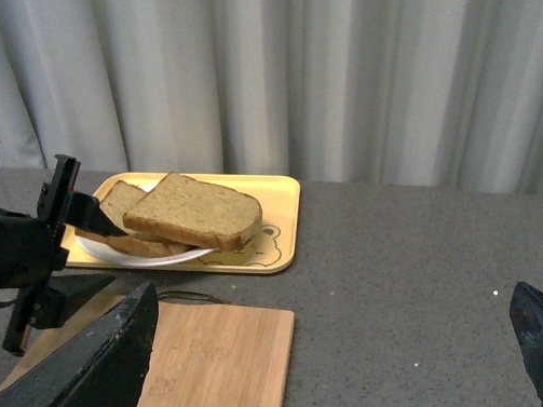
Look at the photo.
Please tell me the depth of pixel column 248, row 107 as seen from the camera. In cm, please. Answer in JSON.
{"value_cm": 67.2}
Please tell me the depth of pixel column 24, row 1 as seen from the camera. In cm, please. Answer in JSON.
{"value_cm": 60.0}
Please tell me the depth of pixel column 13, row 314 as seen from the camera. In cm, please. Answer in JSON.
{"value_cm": 36.3}
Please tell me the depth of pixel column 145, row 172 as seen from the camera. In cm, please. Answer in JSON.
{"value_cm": 75.8}
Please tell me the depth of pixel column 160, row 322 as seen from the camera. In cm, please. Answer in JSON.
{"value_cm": 43.8}
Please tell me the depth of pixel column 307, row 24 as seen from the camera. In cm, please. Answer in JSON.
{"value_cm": 62.6}
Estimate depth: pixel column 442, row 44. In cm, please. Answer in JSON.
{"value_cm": 58.8}
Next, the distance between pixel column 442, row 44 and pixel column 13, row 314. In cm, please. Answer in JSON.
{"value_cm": 59.5}
